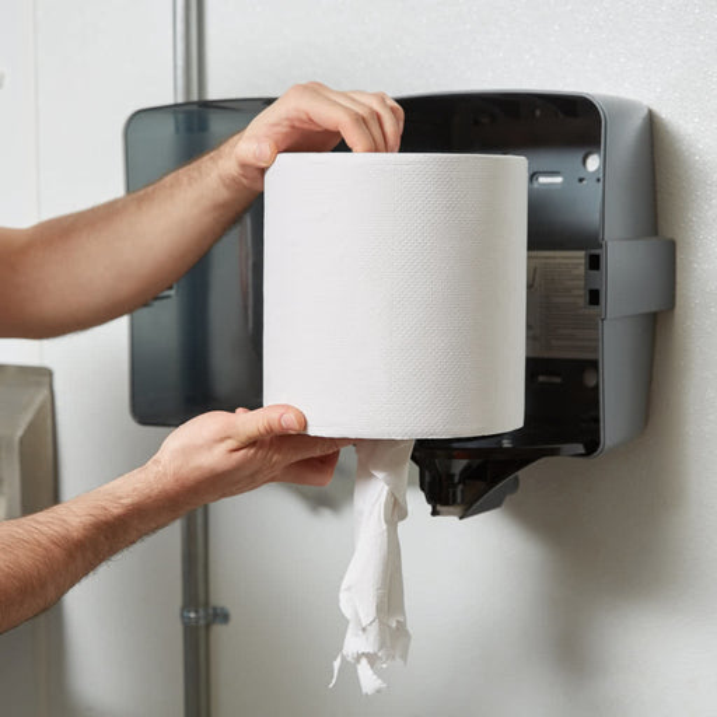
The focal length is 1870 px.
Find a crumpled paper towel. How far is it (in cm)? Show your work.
Pixel: (376, 563)
Endpoints: (367, 692), (384, 440)
Size in pixels = √((384 - 367)² + (692 - 440)²) = 253 px
Actual size ≈ 19.3 cm
Depth = focal length × actual size / size in pixels = 1870 × 19.3 / 253 = 142.7 cm
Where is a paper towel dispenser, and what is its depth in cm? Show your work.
Pixel: (563, 277)
Endpoints: (135, 315), (672, 273)
Size in pixels = √((672 - 135)² + (315 - 273)²) = 539 px
Actual size ≈ 45.2 cm
Depth = focal length × actual size / size in pixels = 1870 × 45.2 / 539 = 156.8 cm
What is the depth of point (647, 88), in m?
1.555
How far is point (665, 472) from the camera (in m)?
1.584
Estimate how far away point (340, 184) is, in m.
1.324
